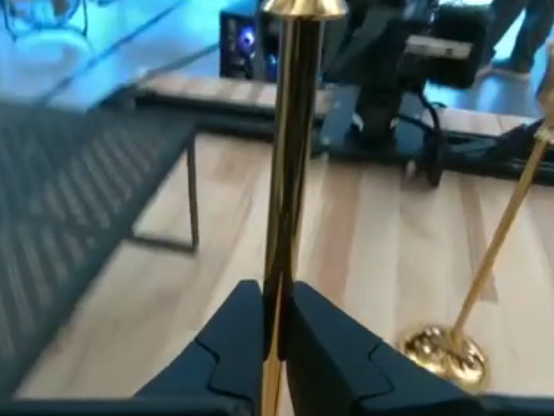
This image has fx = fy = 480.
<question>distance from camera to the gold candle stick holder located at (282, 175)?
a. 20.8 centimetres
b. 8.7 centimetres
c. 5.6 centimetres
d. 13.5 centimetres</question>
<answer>b.</answer>
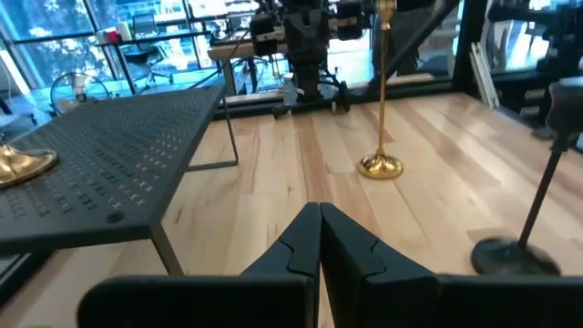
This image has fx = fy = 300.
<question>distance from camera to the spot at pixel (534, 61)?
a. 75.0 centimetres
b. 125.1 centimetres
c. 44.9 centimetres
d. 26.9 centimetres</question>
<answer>a.</answer>
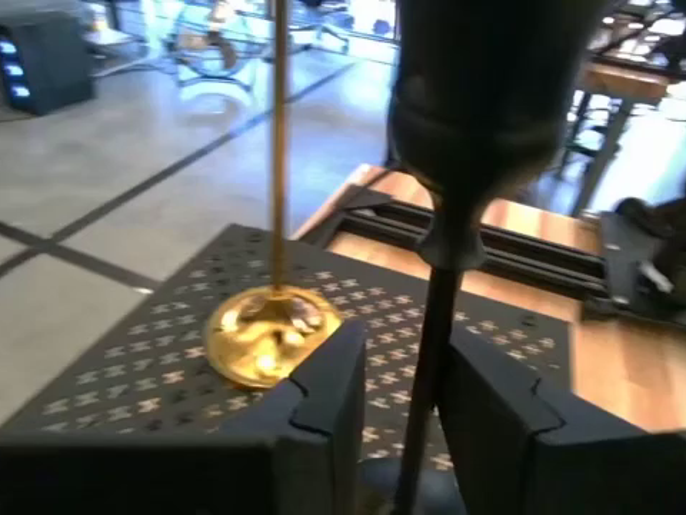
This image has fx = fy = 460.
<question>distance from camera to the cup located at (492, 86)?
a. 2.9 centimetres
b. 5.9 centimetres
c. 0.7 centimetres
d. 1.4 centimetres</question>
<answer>b.</answer>
